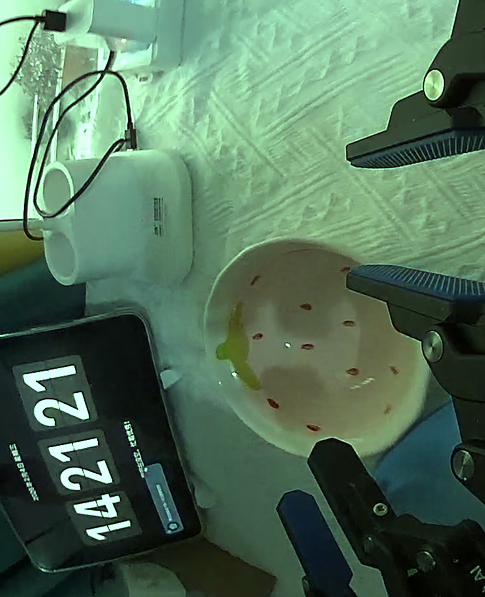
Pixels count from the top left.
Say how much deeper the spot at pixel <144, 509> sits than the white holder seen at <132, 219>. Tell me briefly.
Roughly 55 mm.

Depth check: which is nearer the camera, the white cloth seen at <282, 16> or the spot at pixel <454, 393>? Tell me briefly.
the spot at pixel <454, 393>

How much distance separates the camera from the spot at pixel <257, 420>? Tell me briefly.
The depth is 223 mm.

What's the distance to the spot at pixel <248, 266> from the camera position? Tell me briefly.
The depth is 203 mm.

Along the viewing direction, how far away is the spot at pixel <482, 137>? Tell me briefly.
Close to 65 mm.

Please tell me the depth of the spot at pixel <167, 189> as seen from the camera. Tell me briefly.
The depth is 265 mm.

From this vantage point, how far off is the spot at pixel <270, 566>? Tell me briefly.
341 mm, roughly.

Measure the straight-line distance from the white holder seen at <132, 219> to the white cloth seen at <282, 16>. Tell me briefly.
Close to 166 mm.

